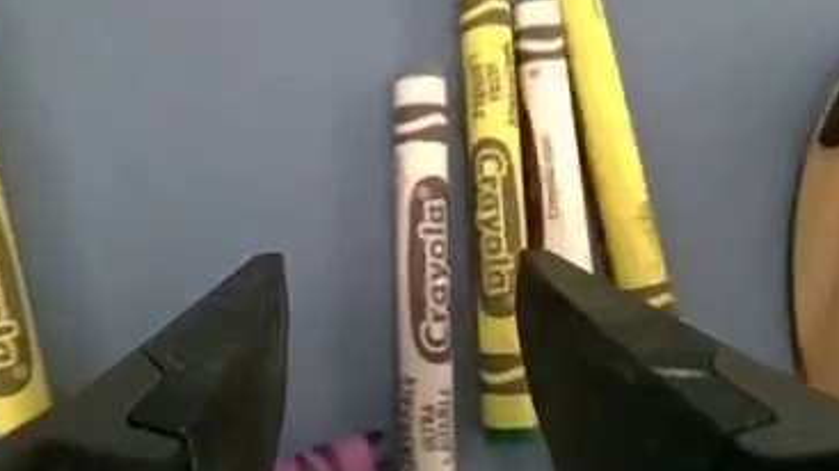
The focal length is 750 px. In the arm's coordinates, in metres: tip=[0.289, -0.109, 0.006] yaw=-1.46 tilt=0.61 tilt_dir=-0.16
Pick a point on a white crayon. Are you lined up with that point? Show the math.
White crayon: at (421, 289)
Where the gripper would land if lowered straight down: (387, 303)
Error right in the image ≈ 0.005 m
Error up in the image ≈ 0.002 m
Image right, in the arm's axes = (cos(yaw), sin(yaw)) = (cos(-1.46), sin(-1.46)) = (0.111, -0.994)
Image up, in the arm's axes = (-sin(yaw), cos(yaw)) = (0.994, 0.111)
Move = error right × image right + error up × image up = 0.005 × (0.111, -0.994) + 0.002 × (0.994, 0.111) = (0.003, -0.005) m
Goal = tip + move = (0.289, -0.109) + (0.003, -0.005) = (0.292, -0.114) m
Length of the move = √(0.003² + (-0.005)²) = 0.006 m
Lined up (within 0.02 m)? 0.006 < 0.02, so yes
